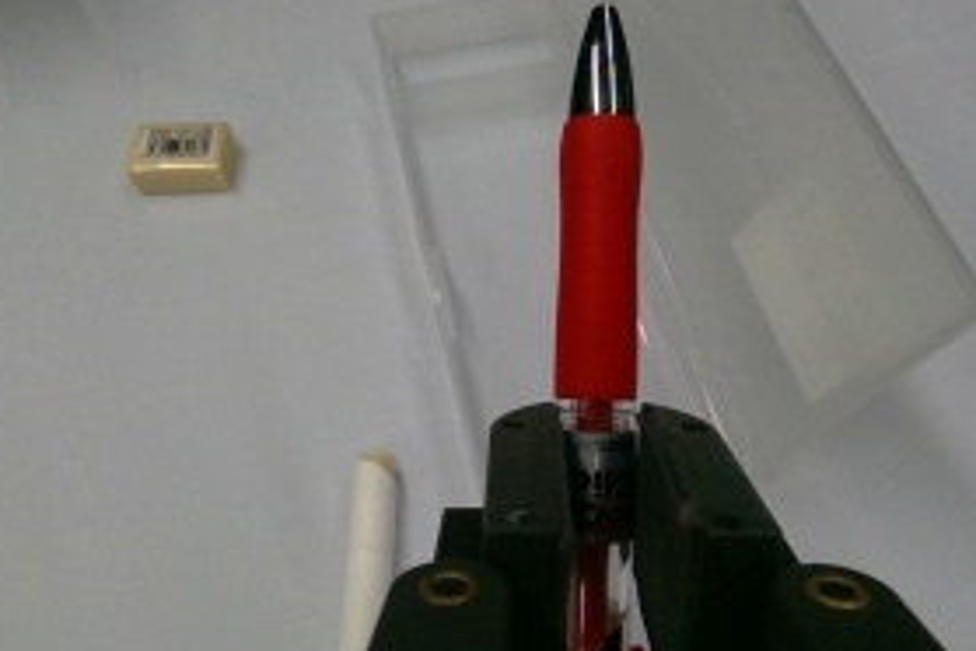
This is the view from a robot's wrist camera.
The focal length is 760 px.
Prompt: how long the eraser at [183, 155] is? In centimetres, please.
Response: approximately 3 cm

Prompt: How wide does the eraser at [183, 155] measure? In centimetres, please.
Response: approximately 2 cm

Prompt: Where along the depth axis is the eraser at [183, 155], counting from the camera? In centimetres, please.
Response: approximately 26 cm

